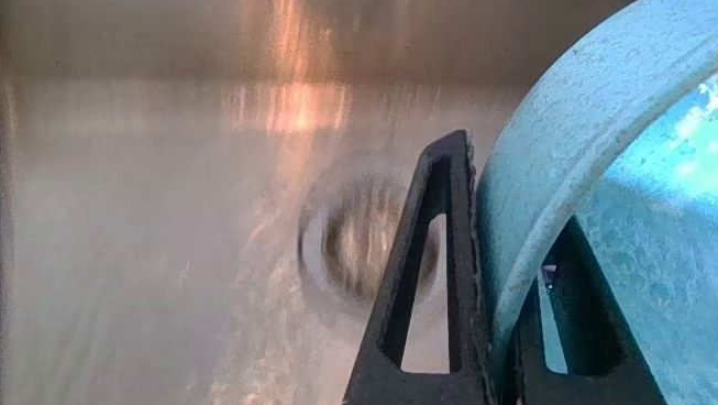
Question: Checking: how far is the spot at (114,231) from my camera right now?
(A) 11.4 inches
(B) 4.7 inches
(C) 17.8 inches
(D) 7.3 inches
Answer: (C)

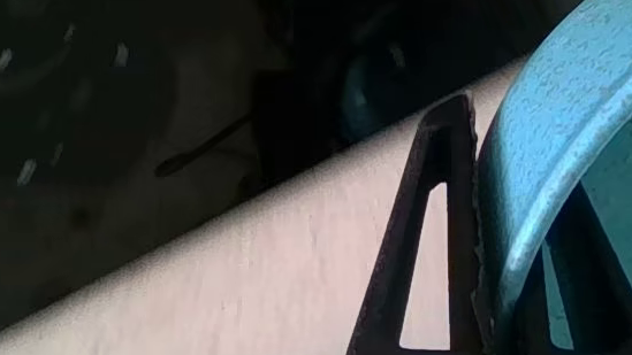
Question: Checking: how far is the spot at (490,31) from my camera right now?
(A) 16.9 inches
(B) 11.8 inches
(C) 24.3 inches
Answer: (B)

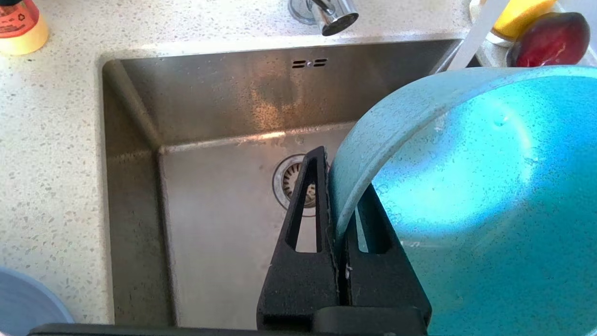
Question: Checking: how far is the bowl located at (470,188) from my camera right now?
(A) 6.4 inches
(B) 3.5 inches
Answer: (A)

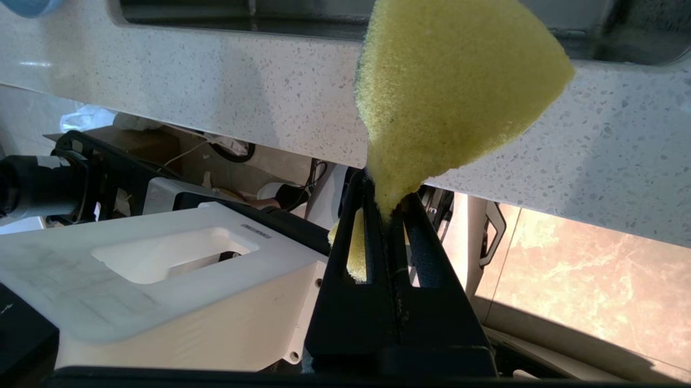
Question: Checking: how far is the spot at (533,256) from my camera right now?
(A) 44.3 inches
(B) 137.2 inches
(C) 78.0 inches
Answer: (A)

